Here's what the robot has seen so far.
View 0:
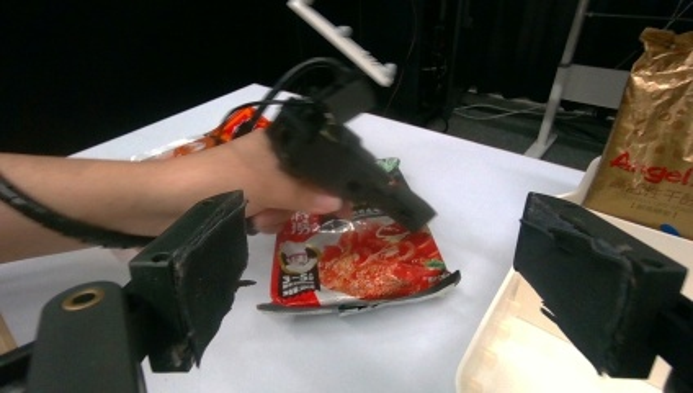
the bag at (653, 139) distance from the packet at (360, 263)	22 cm
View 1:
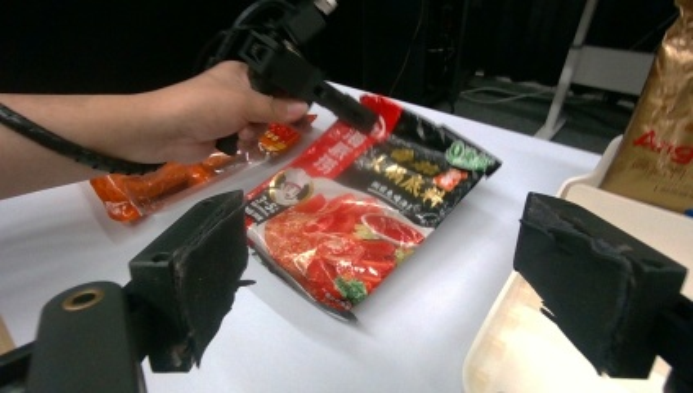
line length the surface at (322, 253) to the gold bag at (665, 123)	24 cm
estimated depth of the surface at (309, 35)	30 cm
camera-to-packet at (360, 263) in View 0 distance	28 cm
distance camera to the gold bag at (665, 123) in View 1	22 cm
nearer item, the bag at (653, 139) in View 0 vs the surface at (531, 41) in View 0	the bag at (653, 139) in View 0
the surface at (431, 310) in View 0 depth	28 cm
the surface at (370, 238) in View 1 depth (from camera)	27 cm
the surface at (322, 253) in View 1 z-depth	27 cm
